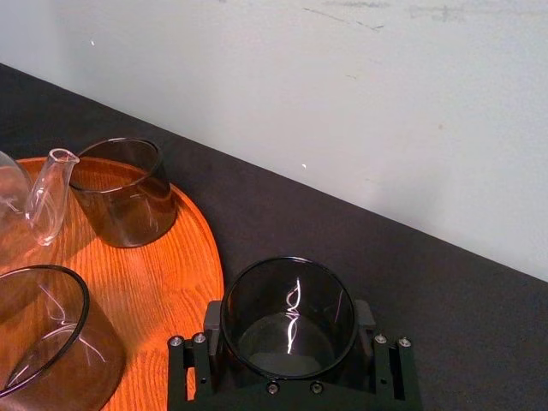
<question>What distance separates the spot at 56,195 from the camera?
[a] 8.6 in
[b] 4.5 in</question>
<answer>[a]</answer>
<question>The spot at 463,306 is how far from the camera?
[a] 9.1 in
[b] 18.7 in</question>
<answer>[a]</answer>
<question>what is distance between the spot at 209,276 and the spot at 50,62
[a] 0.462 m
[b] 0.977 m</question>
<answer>[a]</answer>
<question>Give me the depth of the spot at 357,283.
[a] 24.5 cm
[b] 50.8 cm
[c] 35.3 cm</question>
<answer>[a]</answer>
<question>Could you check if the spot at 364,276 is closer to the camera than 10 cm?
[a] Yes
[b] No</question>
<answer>[b]</answer>
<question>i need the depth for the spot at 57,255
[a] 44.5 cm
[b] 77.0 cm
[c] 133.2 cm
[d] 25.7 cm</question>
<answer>[d]</answer>
